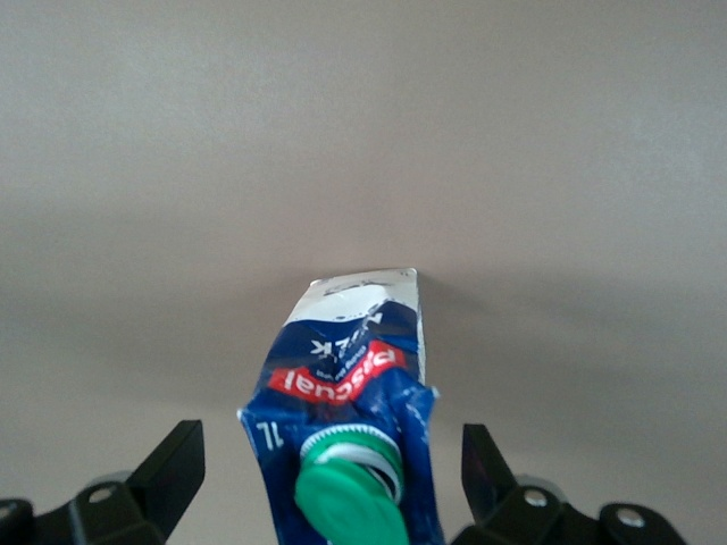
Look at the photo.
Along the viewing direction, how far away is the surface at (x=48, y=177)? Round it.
Maybe 31 centimetres.

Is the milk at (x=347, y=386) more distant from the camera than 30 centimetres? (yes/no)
no

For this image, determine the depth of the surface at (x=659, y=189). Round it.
It's about 28 centimetres away.

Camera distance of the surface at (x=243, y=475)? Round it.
I'd say 35 centimetres.

